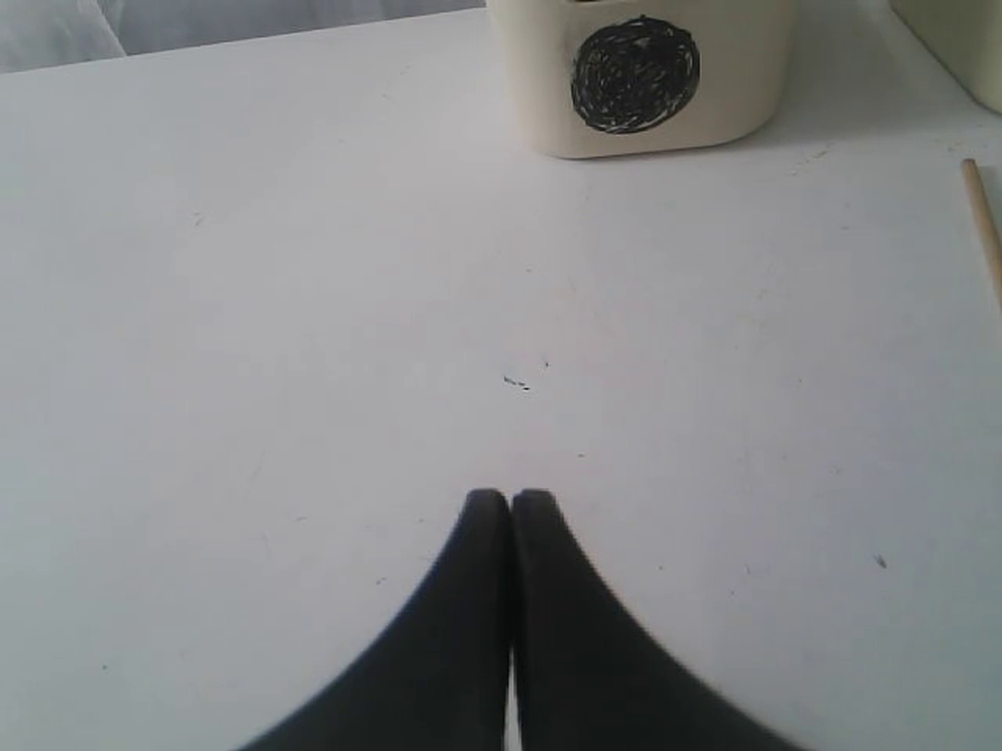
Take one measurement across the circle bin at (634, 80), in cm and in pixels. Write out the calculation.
True size ≈ 14.3 cm
Edges: (508, 79), (783, 79)
Size in the image = 783 − 508 = 275 px
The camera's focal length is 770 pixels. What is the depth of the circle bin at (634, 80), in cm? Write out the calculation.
Depth = focal length × true size / size in the image = 770 × 14.3 / 275 = 40.0 cm
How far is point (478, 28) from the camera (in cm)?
63.2
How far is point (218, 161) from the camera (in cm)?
52.3
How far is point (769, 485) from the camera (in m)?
0.265
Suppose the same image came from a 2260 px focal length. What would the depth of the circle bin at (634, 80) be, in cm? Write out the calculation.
Depth = focal length × true size / size in the image = 2260 × 14.3 / 275 = 117.5 cm
